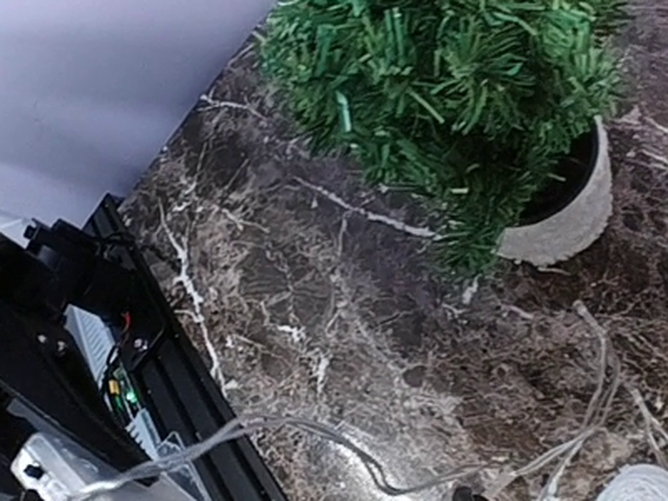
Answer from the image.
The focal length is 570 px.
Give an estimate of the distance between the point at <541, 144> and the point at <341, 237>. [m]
~0.246 meters
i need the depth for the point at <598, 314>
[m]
About 0.319 meters from the camera.
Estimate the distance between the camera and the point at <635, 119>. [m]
It's about 0.350 meters away.
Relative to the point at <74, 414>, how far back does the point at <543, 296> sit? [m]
Approximately 0.177 meters.
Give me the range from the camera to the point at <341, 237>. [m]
Somewhere near 0.468 meters.
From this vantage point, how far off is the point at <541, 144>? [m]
Around 0.240 meters.
